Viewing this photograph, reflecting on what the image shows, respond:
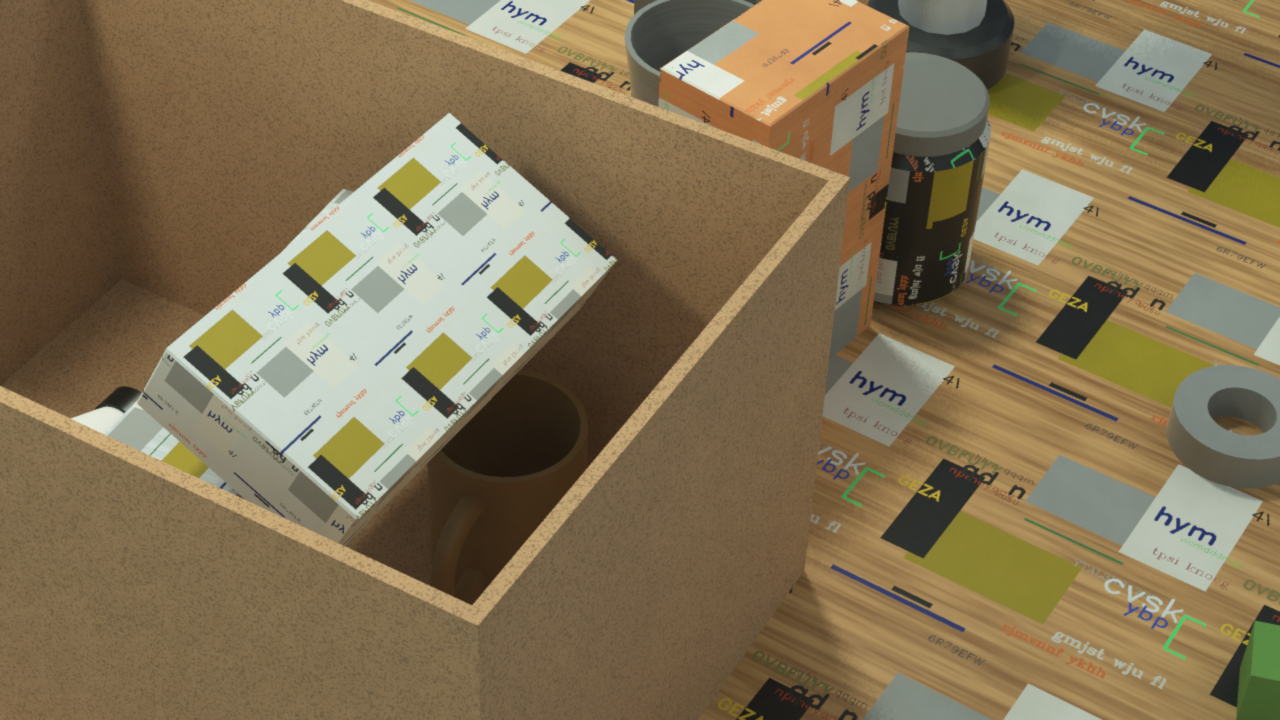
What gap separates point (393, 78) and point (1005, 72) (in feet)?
1.494

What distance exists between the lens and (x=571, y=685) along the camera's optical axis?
2.702ft

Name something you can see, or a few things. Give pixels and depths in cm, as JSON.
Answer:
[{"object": "mug", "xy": [502, 506], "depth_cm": 97.2}, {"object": "box", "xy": [376, 334], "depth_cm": 86.1}]

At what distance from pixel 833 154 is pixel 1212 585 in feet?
0.830

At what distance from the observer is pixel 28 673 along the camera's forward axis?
89.9cm

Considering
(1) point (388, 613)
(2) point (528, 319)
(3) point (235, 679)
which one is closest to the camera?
(1) point (388, 613)

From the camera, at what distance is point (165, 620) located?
82.2 cm

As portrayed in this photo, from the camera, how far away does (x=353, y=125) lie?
101.2cm

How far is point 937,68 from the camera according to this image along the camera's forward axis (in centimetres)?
113.8

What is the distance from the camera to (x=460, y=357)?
34.38 inches

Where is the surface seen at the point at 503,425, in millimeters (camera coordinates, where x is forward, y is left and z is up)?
(1030, 59, -28)

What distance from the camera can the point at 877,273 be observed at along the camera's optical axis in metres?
1.157

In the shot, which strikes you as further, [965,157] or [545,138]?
[965,157]

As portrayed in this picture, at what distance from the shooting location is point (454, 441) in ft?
3.352

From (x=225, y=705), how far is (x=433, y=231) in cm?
19.5

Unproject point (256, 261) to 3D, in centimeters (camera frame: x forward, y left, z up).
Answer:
(110.3, 17.8, 4.6)

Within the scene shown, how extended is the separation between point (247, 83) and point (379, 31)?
0.296 feet

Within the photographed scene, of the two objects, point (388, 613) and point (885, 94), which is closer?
point (388, 613)
